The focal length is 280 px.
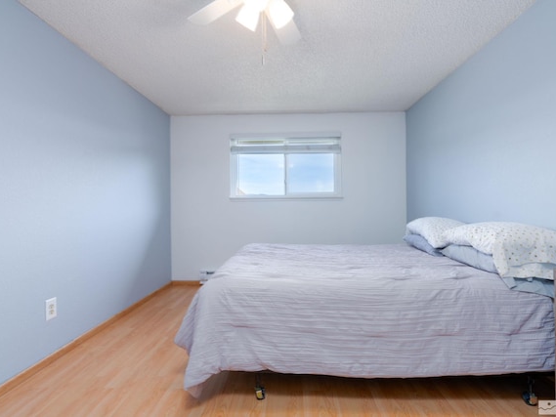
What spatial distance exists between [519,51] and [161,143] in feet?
11.5

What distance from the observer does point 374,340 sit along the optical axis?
137cm

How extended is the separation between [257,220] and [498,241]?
266 cm

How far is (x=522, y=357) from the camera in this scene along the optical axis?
4.35 ft

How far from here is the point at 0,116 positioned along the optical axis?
1.58 meters

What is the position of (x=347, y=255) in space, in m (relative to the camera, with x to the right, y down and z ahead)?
(0.58, 0.39, 2.28)

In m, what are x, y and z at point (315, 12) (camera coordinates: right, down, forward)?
(0.23, -1.22, 1.72)

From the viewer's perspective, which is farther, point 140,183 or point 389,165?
point 389,165

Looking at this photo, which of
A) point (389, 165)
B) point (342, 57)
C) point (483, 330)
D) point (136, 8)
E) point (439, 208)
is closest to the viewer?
point (483, 330)

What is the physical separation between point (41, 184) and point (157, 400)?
1.52m

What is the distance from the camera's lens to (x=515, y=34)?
178 centimetres

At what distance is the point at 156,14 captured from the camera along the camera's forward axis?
1.77 metres

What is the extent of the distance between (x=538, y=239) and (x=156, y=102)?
3.61 m

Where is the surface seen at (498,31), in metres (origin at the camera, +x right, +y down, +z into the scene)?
(1.55, -1.24, 1.91)

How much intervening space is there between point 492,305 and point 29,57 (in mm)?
2987

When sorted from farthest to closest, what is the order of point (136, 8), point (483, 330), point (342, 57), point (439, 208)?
point (439, 208) → point (342, 57) → point (136, 8) → point (483, 330)

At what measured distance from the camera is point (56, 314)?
1.93 meters

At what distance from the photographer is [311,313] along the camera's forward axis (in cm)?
139

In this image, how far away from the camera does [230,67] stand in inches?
96.0

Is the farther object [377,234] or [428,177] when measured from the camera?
[377,234]

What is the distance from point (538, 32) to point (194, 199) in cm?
352

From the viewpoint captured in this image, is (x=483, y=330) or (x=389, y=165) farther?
(x=389, y=165)

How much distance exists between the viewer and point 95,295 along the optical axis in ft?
7.61
